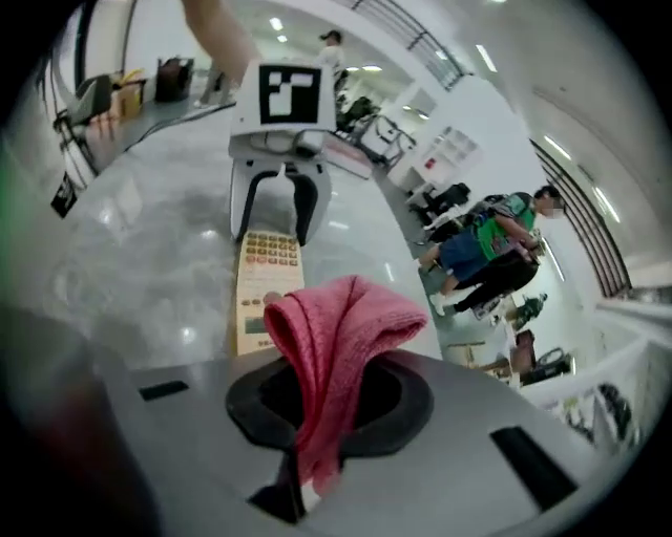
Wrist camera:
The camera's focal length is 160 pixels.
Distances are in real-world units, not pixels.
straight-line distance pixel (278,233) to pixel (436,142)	4253 millimetres
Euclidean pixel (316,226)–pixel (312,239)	43 millimetres
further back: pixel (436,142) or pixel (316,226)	pixel (436,142)
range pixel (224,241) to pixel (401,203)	3246 millimetres
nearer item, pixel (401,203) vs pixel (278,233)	pixel (278,233)
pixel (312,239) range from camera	245 millimetres
